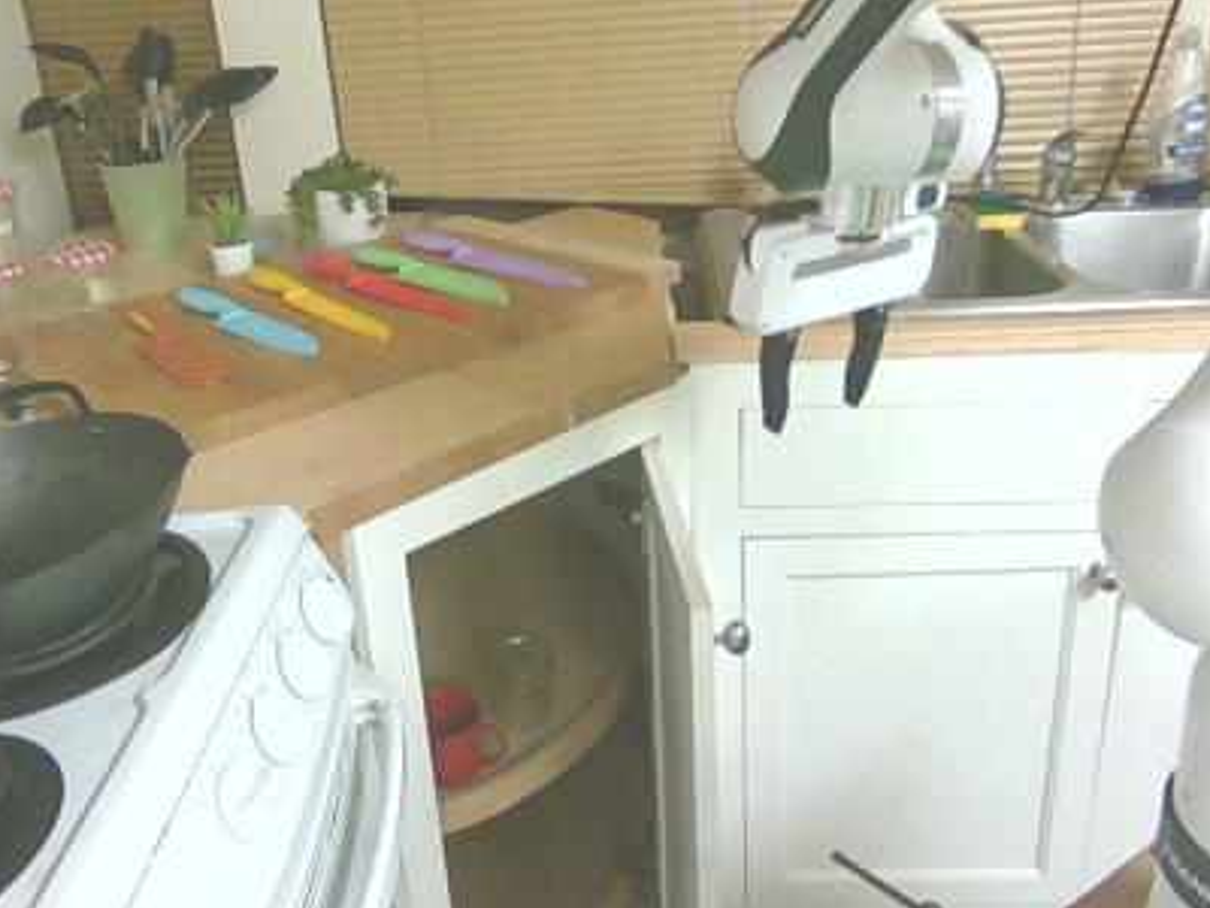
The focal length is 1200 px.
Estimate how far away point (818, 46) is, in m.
0.728
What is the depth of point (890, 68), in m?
0.777
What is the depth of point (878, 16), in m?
0.681
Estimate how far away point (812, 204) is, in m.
0.910
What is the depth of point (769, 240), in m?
0.896
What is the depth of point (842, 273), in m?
0.942
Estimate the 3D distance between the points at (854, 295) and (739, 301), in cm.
10.8
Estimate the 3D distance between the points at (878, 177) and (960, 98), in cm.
7.0
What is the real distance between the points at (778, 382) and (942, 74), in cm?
28.2
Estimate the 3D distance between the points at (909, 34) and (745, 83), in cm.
12.0
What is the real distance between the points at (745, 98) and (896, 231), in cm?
22.1
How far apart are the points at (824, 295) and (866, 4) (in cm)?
29.7
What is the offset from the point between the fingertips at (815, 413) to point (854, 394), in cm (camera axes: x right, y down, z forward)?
3.6, -1.5, 1.1
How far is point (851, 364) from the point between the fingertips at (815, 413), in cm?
5.3
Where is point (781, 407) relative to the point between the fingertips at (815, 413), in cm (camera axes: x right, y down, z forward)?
-3.7, -0.6, -4.3
